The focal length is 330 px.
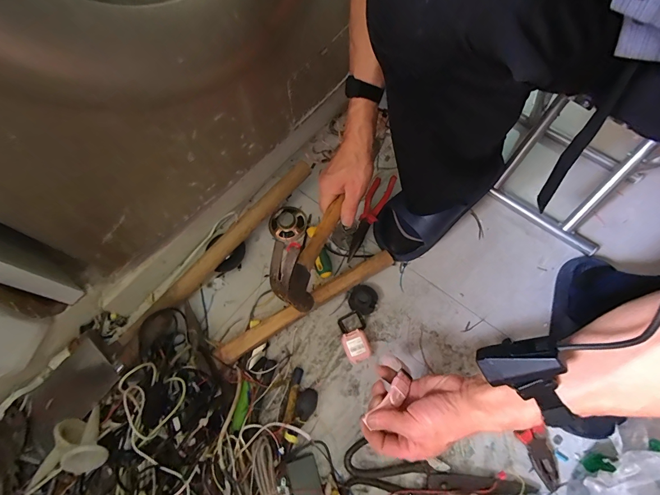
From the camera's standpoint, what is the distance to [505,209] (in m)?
0.630

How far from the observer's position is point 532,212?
0.623m

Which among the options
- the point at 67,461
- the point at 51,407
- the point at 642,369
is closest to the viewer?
the point at 642,369

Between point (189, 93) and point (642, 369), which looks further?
point (189, 93)

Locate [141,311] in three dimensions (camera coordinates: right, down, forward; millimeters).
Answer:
(-340, 115, 596)

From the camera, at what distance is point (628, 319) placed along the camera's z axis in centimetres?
28.0

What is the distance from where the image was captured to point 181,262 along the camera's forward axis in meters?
0.604

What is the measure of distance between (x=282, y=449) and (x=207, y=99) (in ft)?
1.559

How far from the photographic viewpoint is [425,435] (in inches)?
13.65

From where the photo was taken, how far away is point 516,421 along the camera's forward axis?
322 millimetres

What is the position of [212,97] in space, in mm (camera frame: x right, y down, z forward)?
(-143, -184, 404)

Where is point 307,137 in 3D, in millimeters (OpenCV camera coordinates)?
(-47, -232, 699)

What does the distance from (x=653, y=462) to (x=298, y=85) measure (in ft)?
2.130

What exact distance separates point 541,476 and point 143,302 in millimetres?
677

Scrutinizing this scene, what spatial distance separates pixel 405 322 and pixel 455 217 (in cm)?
20.2

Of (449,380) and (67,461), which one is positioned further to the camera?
(67,461)

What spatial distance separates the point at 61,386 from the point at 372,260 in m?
0.543

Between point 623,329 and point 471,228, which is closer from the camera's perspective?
point 623,329

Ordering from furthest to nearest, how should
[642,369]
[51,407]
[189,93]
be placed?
[51,407] → [189,93] → [642,369]

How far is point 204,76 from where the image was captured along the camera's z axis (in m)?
0.374

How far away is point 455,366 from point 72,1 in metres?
0.615

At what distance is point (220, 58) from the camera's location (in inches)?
14.81

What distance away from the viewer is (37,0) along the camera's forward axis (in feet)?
0.783
